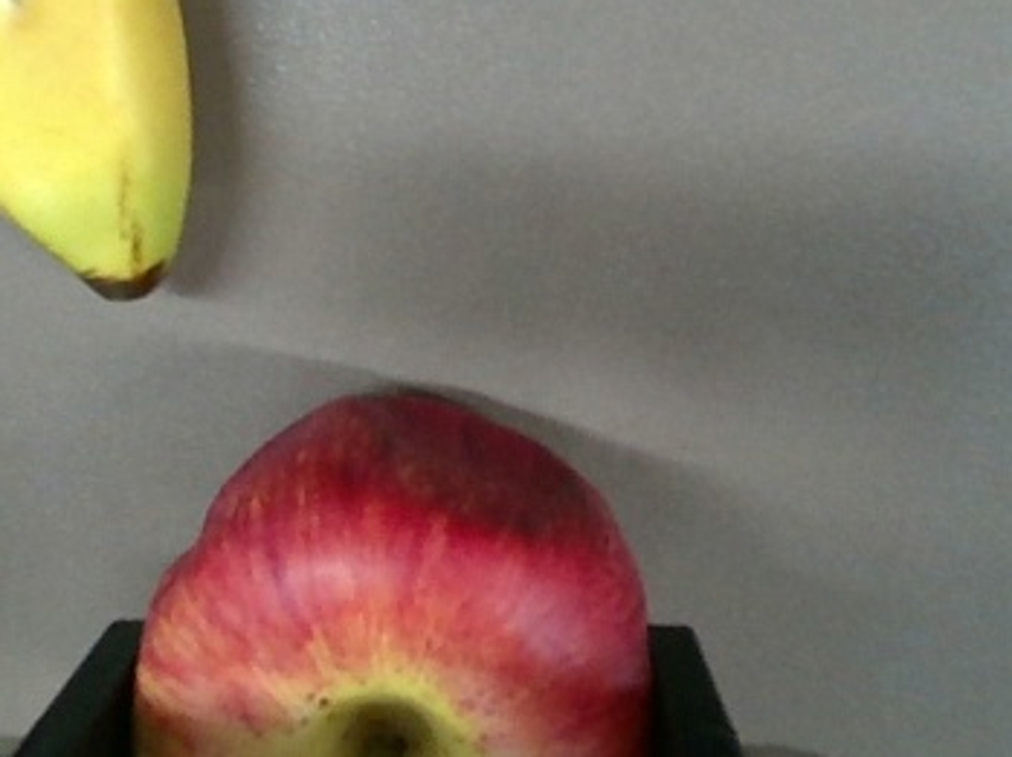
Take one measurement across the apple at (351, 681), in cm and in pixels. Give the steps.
Real size ≈ 6.2 cm
Edges: (137, 681), (648, 681)
Size in pixels = 648 − 137 = 511 px
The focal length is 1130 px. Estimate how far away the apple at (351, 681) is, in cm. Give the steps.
Depth = focal length × real size / size in pixels = 1130 × 6.2 / 511 = 13.7 cm
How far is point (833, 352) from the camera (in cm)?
18.4
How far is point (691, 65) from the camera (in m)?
0.18
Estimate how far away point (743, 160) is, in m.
0.18
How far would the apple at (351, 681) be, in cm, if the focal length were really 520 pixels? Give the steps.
Depth = focal length × real size / size in pixels = 520 × 6.2 / 511 = 6.3 cm
